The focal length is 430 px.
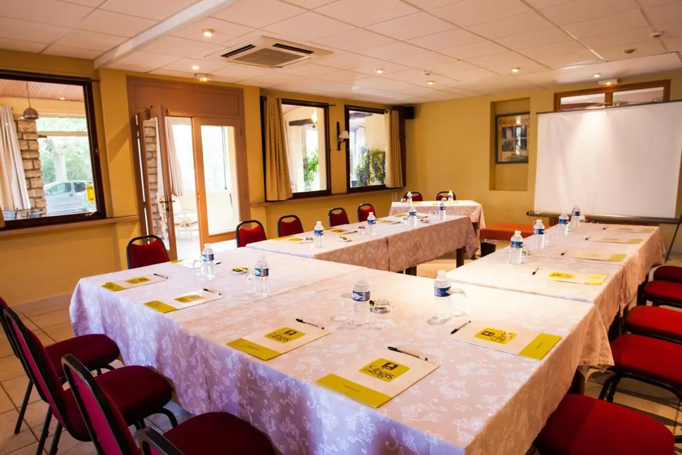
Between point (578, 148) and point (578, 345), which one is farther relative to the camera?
point (578, 148)

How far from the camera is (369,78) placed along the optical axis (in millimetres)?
6200

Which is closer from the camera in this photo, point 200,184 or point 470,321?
point 470,321

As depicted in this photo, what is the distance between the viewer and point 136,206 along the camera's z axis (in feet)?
17.2

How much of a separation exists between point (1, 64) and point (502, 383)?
5.22m

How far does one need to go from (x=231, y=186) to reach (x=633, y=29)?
5236 mm

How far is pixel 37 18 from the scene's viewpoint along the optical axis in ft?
11.0

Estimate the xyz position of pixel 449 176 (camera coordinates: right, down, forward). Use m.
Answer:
(2.20, -1.04, 9.03)

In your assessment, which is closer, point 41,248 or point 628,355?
point 628,355

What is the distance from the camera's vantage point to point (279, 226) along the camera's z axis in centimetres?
481

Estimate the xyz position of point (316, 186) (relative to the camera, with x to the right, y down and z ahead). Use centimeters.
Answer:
(-47, -75, 814)

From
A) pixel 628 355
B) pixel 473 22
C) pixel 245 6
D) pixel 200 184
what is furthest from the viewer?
pixel 200 184

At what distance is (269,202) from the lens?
269 inches

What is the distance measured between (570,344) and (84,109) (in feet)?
17.4

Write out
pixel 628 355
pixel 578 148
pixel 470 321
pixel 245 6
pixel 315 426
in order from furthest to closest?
pixel 578 148
pixel 245 6
pixel 628 355
pixel 470 321
pixel 315 426

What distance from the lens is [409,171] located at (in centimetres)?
955

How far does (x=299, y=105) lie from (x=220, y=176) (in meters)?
1.83

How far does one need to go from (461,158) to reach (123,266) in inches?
255

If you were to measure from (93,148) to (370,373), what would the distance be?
480 cm

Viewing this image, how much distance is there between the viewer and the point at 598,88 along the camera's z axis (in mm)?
7274

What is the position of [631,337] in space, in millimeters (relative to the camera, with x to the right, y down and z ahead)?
(1568, 596, 2408)

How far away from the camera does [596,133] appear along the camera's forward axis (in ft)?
23.0

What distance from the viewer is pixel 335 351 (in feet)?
5.09
